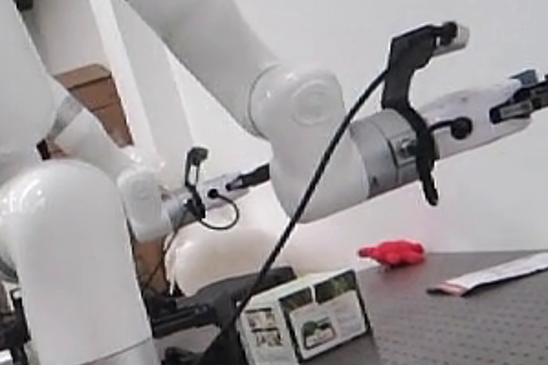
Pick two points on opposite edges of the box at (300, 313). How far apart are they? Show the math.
Actual size ~ 9.1 cm
Opposite edges: (289, 283), (316, 355)
Apparent size = sqrt((316 - 289)**2 + (355 - 283)**2) = 77 px
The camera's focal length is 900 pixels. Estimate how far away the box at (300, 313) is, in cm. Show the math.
Distance = focal length * actual size / apparent size = 900 * 9.1 / 77 = 106.4 cm
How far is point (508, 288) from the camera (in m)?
1.18
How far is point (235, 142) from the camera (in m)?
2.33
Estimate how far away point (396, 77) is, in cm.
76.3
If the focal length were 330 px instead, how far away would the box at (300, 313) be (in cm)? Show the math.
Distance = focal length * actual size / apparent size = 330 * 9.1 / 77 = 39.0 cm
